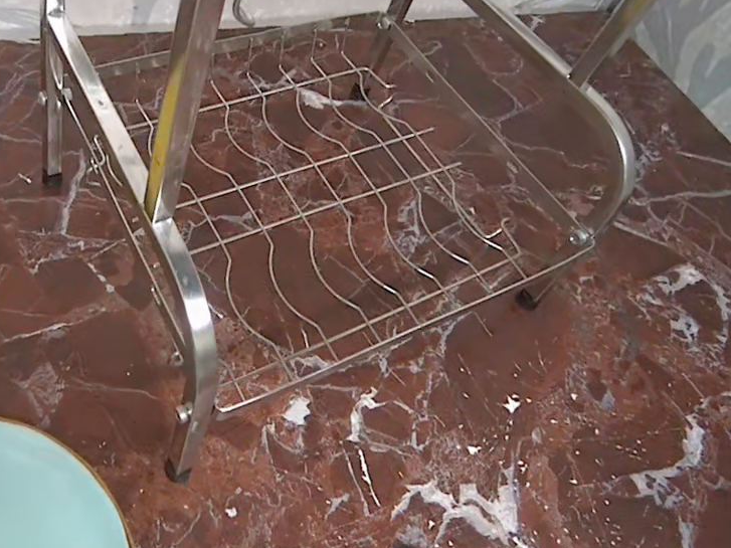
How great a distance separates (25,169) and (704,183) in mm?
640

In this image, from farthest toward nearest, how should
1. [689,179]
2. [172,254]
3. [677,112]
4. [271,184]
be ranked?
[677,112] > [689,179] > [271,184] > [172,254]

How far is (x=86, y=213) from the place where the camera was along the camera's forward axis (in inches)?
18.76

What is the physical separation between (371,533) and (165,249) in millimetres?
223

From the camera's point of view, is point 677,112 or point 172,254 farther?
point 677,112

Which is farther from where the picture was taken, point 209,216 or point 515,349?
point 515,349

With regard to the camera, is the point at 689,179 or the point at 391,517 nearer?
the point at 391,517

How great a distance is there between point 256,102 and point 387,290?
0.662 ft

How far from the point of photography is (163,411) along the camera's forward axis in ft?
1.40

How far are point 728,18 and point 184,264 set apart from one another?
0.77 meters

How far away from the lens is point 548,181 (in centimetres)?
69.1

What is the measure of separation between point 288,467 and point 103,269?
0.18 meters

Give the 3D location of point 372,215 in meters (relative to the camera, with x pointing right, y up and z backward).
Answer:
(0.000, 0.047, -0.586)

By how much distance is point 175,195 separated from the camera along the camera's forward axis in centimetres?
30.7

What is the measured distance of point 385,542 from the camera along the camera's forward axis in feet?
1.45

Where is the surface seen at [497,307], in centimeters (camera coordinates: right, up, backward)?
(9.1, -2.1, -58.1)

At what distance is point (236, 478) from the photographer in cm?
42.5

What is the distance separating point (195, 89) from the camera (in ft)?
0.84

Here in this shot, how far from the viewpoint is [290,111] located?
0.62 metres

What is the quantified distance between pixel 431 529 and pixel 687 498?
190mm

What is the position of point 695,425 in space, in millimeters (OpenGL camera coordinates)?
(220, -97, -588)

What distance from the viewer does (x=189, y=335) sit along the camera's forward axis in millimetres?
311

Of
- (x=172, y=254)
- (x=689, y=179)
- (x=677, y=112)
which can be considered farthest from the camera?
(x=677, y=112)
